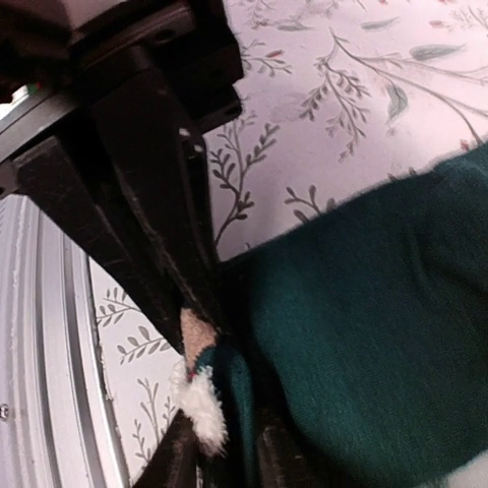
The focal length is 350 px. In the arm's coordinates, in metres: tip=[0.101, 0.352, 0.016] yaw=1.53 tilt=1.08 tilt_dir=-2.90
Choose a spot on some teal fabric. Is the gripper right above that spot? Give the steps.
Teal fabric: pixel (392, 315)
Where the gripper would land: (226, 419)
Offset right in the picture: about 0.051 m
Offset up in the picture: about 0.020 m
Picture right, in the arm's axes = (cos(yaw), sin(yaw)) = (cos(1.53), sin(1.53)) = (0.041, 0.999)
Picture up, in the arm's axes = (-sin(yaw), cos(yaw)) = (-0.999, 0.041)
Move = offset right * picture right + offset up * picture up = 0.051 * (0.041, 0.999) + 0.020 * (-0.999, 0.041) = (-0.018, 0.052) m
Target = tip + move = (0.101, 0.352) + (-0.018, 0.052) = (0.083, 0.404) m
Distance to move = sqrt((-0.018)^2 + 0.052^2) = 0.055 m
Lined up (within 0.02 m)? 0.055 >= 0.02, so no
